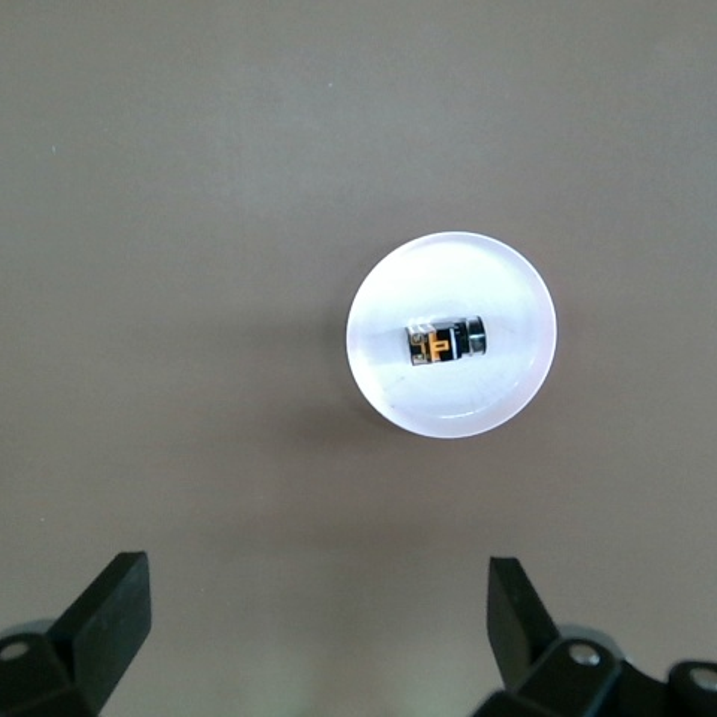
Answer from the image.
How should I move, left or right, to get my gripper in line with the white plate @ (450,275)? My answer: right.
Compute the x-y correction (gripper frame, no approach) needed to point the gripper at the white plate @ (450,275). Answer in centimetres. Move the gripper 9.1 centimeters right and 9.4 centimeters up.
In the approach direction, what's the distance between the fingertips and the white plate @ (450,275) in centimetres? Something like 35.6 centimeters.
